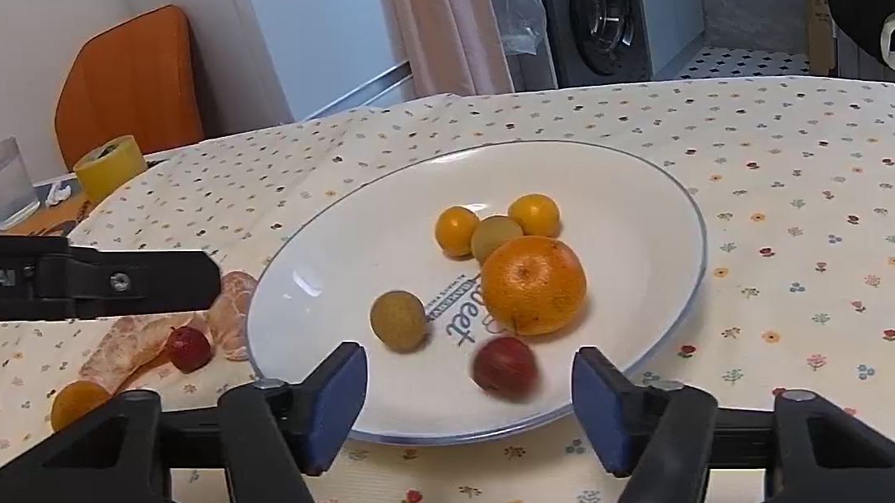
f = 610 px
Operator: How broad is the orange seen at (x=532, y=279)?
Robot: 1.7 inches
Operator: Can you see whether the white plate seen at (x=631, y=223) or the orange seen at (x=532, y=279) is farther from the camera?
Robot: The white plate
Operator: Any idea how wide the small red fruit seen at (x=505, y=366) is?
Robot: 1.0 inches
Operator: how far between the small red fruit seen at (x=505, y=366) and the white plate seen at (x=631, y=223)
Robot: 4.1 inches
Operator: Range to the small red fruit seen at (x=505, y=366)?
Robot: 8.5 inches
